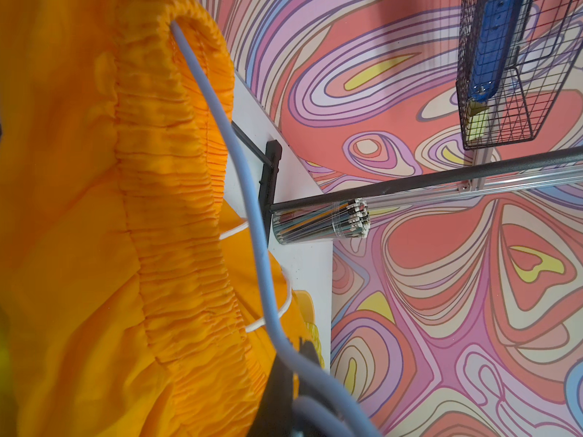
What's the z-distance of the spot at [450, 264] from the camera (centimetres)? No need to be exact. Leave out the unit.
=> 71
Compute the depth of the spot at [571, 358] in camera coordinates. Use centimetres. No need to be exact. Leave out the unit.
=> 53
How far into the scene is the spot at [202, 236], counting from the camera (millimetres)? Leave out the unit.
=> 115
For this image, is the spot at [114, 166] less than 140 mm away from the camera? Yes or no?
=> Yes.
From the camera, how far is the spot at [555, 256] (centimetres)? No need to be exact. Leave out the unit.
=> 60
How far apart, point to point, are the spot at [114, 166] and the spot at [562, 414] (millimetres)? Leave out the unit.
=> 846
